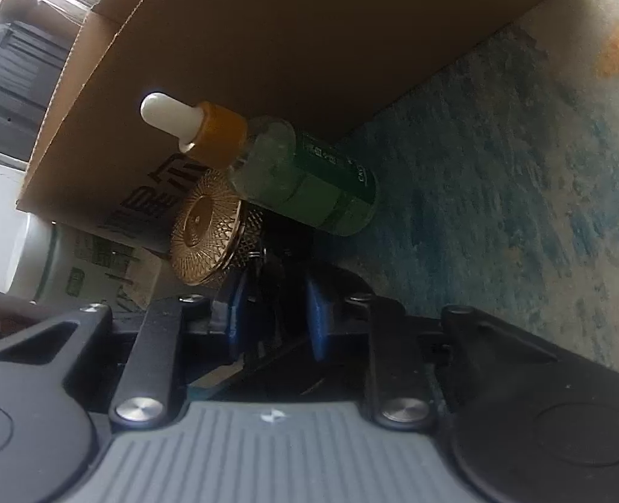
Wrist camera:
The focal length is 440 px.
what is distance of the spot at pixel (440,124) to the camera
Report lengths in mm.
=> About 176 millimetres
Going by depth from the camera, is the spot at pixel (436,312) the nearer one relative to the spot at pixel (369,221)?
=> Yes
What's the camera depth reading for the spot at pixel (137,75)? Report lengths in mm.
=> About 164 millimetres
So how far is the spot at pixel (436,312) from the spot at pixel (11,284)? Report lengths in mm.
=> About 224 millimetres
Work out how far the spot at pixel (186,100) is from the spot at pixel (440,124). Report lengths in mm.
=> About 110 millimetres
